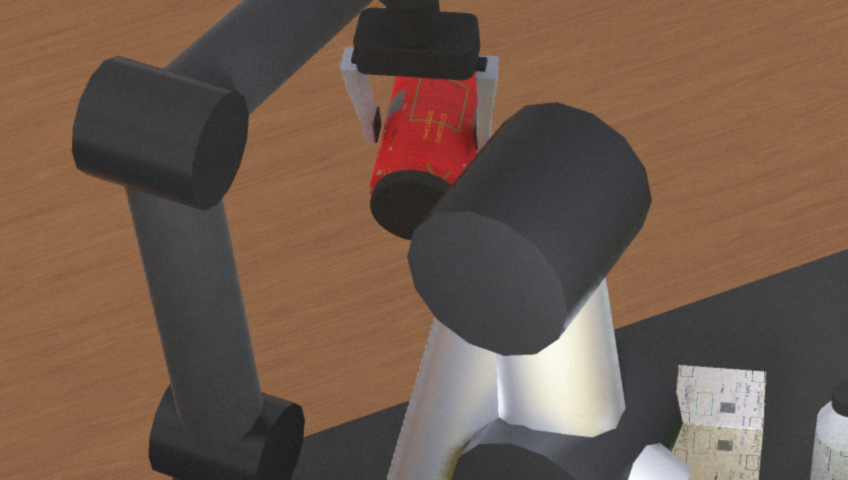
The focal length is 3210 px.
### Can you tell me whether the point at (139, 465) or the point at (386, 155) is closer to the camera?
A. the point at (386, 155) B. the point at (139, 465)
A

### Depth estimate for the jar at (422, 149), please.
A. 2.75 m B. 0.58 m C. 1.26 m D. 5.99 m
A

### Tell me: the point at (112, 3) or the point at (285, 460), which is nearer the camera?
A. the point at (285, 460) B. the point at (112, 3)
A

### Depth estimate for the point at (206, 402), please.
A. 2.46 m B. 4.73 m
A

